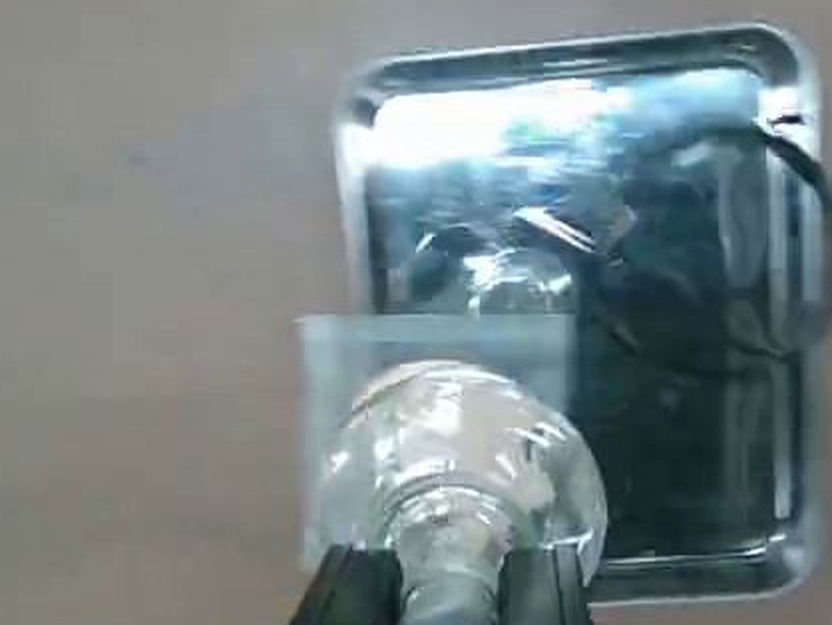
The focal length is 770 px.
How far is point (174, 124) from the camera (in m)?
0.364
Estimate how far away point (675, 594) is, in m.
0.372
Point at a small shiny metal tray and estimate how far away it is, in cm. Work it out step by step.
Pixel: (608, 184)
Opposite edges: (575, 43), (627, 599)
Span in the image = √((627 - 575)² + (599 - 43)²) = 558 px
Physical span ≈ 26.2 cm
Distance = focal length × physical span / span in the image = 770 × 26.2 / 558 = 36.2 cm
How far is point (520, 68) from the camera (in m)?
0.344
